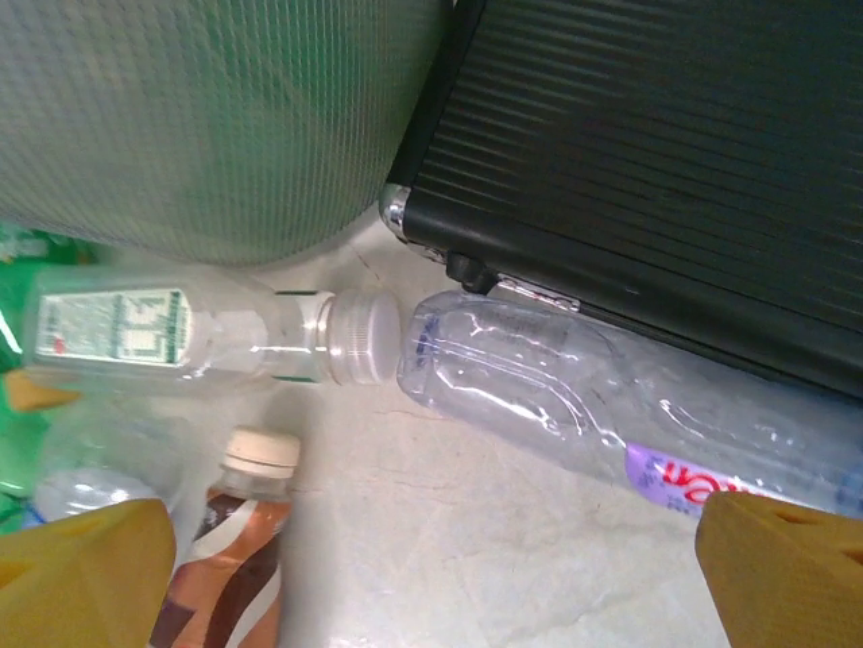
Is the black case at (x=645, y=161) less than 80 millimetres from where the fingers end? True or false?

false

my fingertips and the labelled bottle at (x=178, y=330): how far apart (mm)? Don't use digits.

one hundred fifty-nine millimetres

